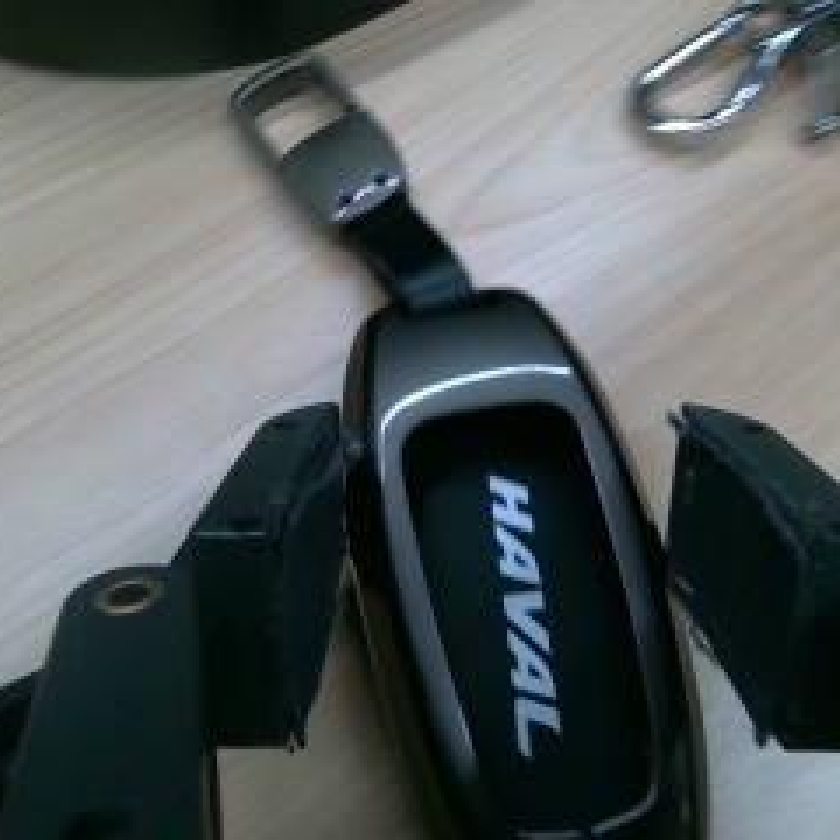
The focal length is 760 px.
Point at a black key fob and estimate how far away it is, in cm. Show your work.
Position in the image: (505, 551)
Edge pixels: (362, 610), (659, 545)
Span in pixels = sqrt((659 - 362)**2 + (610 - 545)**2) = 304 px
Real span ~ 3.7 cm
Distance = focal length * real span / span in pixels = 760 * 3.7 / 304 = 9.2 cm
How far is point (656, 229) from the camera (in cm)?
14.7
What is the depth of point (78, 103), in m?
0.152
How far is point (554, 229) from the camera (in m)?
0.145
